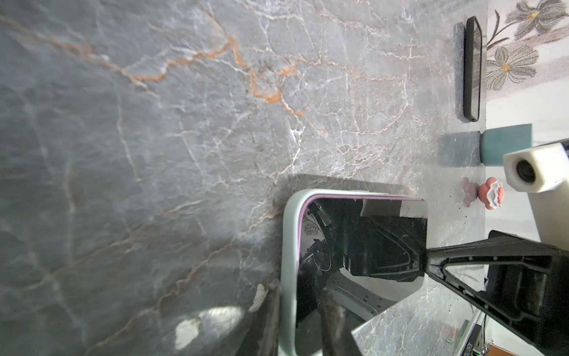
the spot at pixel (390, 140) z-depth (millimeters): 169
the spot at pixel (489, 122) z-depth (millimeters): 526
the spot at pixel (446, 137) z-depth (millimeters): 266
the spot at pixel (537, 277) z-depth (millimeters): 137
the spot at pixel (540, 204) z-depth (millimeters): 160
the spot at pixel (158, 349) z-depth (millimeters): 71
